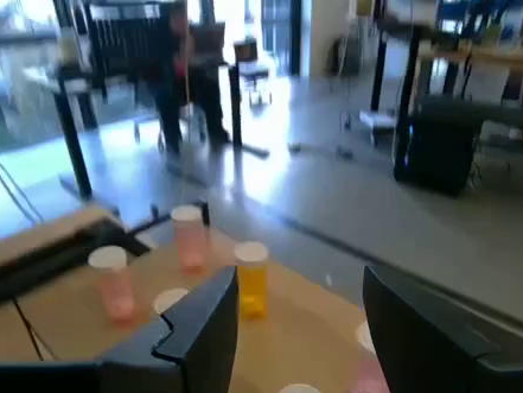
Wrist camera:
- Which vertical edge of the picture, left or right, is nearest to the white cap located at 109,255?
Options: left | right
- left
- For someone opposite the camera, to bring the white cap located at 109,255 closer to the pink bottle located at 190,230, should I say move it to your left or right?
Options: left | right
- left
